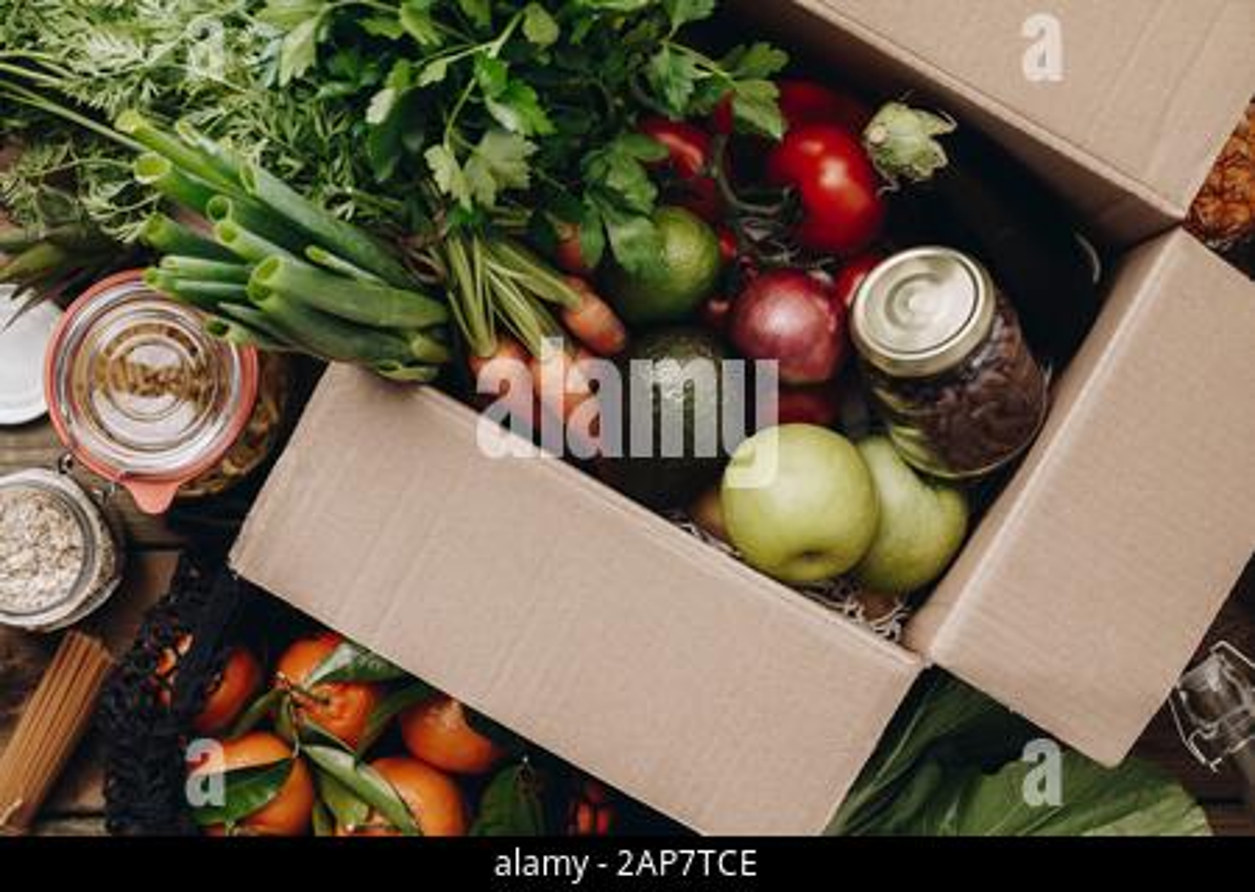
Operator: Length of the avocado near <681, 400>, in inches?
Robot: 3.5
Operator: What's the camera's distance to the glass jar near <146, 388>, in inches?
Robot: 41.8
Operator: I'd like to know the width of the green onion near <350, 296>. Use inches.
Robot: 0.7
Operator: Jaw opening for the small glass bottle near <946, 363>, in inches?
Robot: 3.1
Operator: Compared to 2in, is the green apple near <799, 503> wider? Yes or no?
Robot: Yes
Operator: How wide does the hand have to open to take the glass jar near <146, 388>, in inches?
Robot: 4.3
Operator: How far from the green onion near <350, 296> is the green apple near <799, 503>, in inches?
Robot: 9.2
